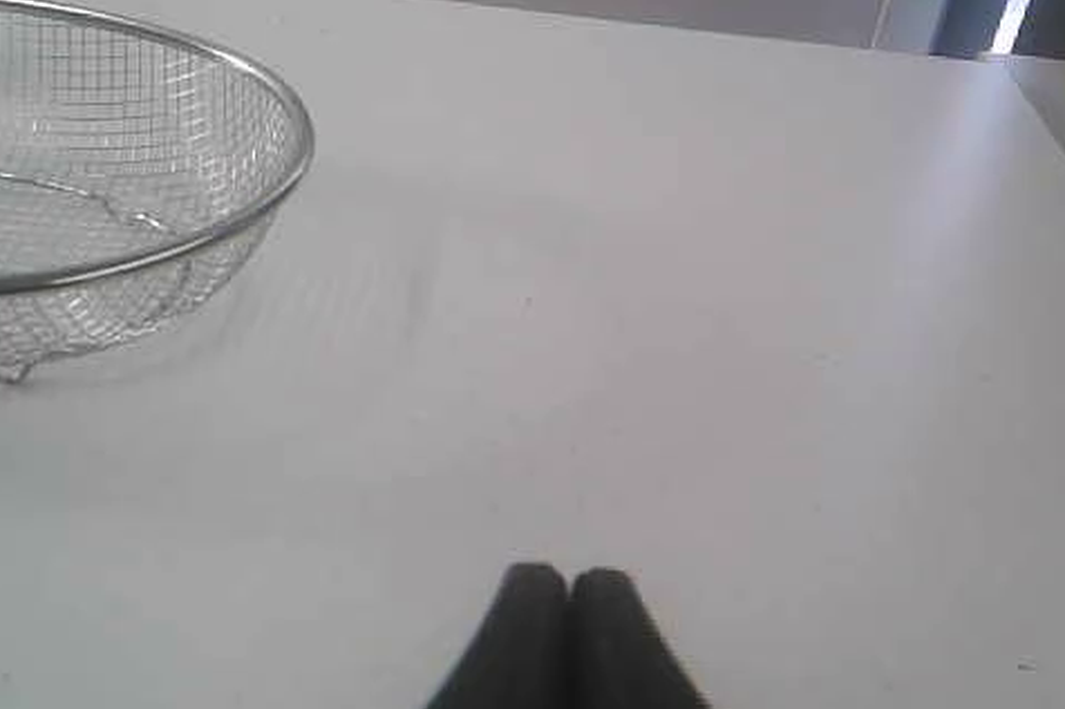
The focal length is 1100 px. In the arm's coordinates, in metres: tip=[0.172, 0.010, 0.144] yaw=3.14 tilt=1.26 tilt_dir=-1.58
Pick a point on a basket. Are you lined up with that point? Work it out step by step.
Basket: at (70, 171)
Where the gripper would land if lowered vertically: below the picture
Gap right in the picture: about -0.207 m
Gap up in the picture: about 0.358 m
Picture right, in the arm's axes = (cos(yaw), sin(yaw)) = (cos(3.14), sin(3.14)) = (-1.000, 0.002)
Picture up, in the arm's axes = (-sin(yaw), cos(yaw)) = (-0.002, -1.000)
Move = gap right * picture right + gap up * picture up = -0.207 * (-1.000, 0.002) + 0.358 * (-0.002, -1.000) = (0.206, -0.358) m
Goal = tip + move = (0.172, 0.010) + (0.206, -0.358) = (0.378, -0.348) m
Length of the move = sqrt(0.206^2 + (-0.358)^2) = 0.413 m
Lined up (within 0.02 m)? 0.413 >= 0.02, so no
